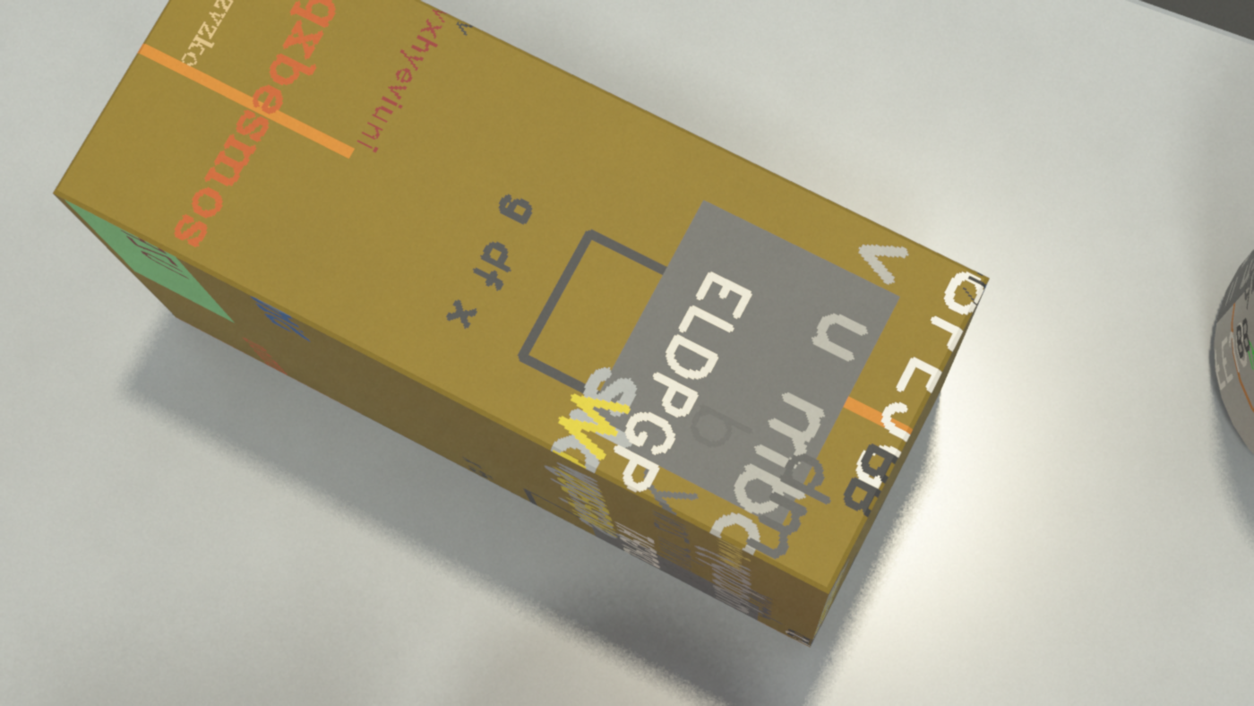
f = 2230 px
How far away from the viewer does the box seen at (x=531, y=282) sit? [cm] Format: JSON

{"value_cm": 39.6}

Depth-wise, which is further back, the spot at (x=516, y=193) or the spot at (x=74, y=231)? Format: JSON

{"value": "spot at (x=74, y=231)"}

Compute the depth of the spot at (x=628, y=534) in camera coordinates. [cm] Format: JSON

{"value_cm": 44.7}

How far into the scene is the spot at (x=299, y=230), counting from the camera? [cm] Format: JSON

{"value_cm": 40.0}

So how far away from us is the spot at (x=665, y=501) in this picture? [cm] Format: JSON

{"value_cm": 38.6}

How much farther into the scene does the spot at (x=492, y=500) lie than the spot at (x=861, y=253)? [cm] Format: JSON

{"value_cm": 8.9}

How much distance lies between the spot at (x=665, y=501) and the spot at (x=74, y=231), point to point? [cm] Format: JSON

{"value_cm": 18.2}

